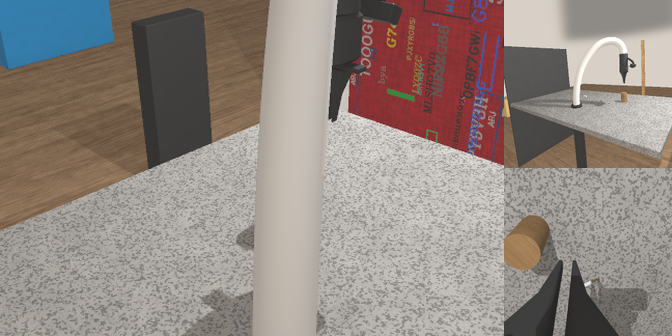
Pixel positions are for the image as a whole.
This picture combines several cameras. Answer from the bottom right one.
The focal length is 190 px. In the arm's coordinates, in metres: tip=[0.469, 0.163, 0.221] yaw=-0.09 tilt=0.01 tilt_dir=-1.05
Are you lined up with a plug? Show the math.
Plug: pixel (590, 282)
Spot straight below the gripper: (574, 207)
Gap right in the image ≈ 0.026 m
Gap up in the image ≈ -0.129 m
Image right, in the arm's axes = (cos(yaw), sin(yaw)) = (cos(-0.09), sin(-0.09)) = (0.996, -0.090)
Image up, in the arm's axes = (-sin(yaw), cos(yaw)) = (0.090, 0.996)
Move = gap right × image right + gap up × image up = 0.026 × (0.996, -0.090) + (-0.129) × (0.090, 0.996) = (0.014, -0.131) m
New position = tip + move = (0.469, 0.163) + (0.014, -0.131) = (0.483, 0.032) m
Distance to move = √(0.014² + (-0.131)²) = 0.132 m
Lined up (within 0.02 m)? 0.132 ≥ 0.02, so no
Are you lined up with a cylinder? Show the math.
Cylinder: pixel (525, 243)
Spot straight below the gripper: (574, 207)
Gap right in the image ≈ -0.055 m
Gap up in the image ≈ -0.023 m
Image right, in the arm's axes = (cos(yaw), sin(yaw)) = (cos(-0.09), sin(-0.09)) = (0.996, -0.090)
Image up, in the arm's axes = (-sin(yaw), cos(yaw)) = (0.090, 0.996)
Move = gap right × image right + gap up × image up = -0.055 × (0.996, -0.090) + (-0.023) × (0.090, 0.996) = (-0.057, -0.018) m
New position = tip + move = (0.469, 0.163) + (-0.057, -0.018) = (0.412, 0.145) m
Distance to move = √((-0.057)² + (-0.018)²) = 0.060 m
Lined up (within 0.02 m)? 0.060 ≥ 0.02, so no
